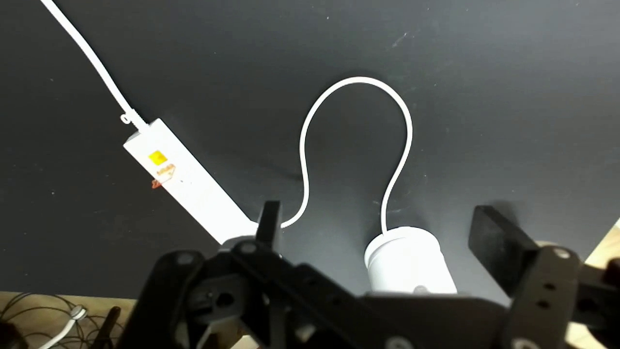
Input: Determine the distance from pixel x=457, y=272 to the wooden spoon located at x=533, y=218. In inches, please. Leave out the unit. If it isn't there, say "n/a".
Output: n/a
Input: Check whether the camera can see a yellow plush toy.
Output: No.
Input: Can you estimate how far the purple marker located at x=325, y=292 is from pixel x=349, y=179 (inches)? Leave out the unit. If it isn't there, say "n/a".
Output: n/a
